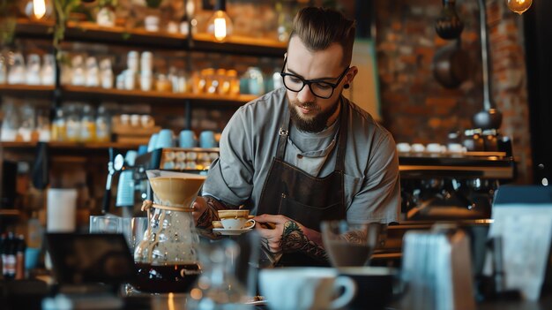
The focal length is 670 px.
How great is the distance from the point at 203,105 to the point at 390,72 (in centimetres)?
171

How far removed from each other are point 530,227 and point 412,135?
184 inches

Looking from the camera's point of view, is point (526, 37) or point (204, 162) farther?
point (526, 37)

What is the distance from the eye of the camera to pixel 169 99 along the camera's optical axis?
17.1 feet

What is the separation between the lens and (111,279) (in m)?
1.20

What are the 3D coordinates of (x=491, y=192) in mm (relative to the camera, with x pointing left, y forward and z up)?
(-1394, 4328, -245)

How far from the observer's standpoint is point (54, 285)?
118 centimetres

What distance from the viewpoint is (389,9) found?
5996 millimetres

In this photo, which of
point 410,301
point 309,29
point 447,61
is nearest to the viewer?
point 410,301

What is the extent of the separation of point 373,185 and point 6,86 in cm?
330

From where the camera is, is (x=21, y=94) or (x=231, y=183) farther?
(x=21, y=94)

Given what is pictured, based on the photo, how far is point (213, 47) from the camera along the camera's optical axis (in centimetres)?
541

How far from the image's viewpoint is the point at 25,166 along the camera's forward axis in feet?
16.4

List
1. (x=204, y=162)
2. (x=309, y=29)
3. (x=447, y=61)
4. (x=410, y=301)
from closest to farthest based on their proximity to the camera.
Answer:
(x=410, y=301) → (x=309, y=29) → (x=204, y=162) → (x=447, y=61)

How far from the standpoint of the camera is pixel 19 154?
4988 mm

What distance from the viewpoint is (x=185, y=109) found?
5355 millimetres

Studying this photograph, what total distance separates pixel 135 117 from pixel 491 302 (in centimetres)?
406

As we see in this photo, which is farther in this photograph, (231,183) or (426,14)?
(426,14)

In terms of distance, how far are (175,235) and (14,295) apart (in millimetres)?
437

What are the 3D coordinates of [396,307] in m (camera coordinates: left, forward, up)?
(-0.21, 1.16, -0.26)

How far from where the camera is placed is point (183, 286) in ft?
5.02

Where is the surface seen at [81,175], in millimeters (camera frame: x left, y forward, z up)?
(1499, 5160, -156)

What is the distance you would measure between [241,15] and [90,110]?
58.9 inches
